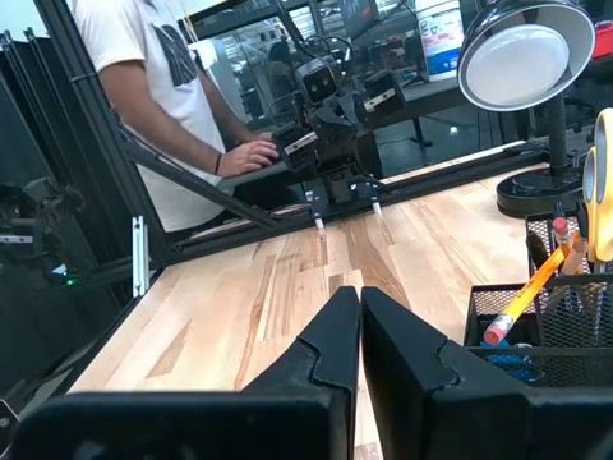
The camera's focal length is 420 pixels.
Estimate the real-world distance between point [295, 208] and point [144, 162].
roughly 0.282m
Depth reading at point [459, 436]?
Estimated at 0.048m.
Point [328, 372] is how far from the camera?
Looks like 0.062m.
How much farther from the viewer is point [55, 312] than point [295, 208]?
1.580m more distance.
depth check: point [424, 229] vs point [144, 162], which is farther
Point [144, 162] is further away.
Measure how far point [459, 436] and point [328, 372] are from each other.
That's roughly 0.021m.
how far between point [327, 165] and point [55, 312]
Just about 2.286m.
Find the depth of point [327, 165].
It's about 0.733m away.
